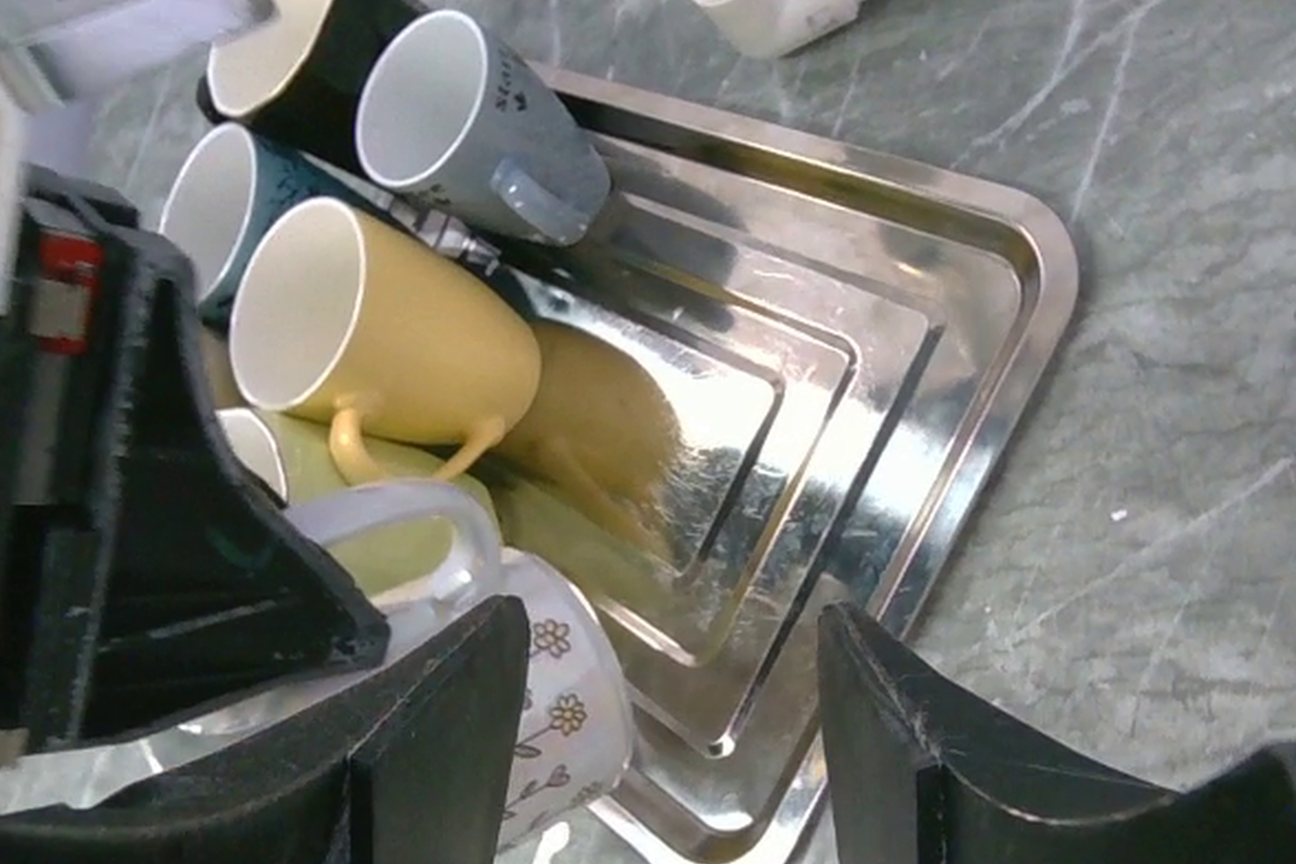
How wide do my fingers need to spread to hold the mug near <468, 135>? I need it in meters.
~0.060m
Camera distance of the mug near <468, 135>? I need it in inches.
~13.2in
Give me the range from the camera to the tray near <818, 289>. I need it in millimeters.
~351mm
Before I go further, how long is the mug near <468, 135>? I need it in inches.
~3.9in
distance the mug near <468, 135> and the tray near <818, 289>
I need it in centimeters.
~13.6cm
